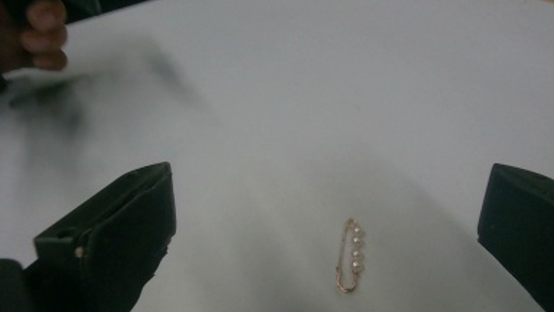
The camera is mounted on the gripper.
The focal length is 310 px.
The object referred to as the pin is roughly 0.038 m long.
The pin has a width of 0.013 m.
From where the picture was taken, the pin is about 0.153 m away.
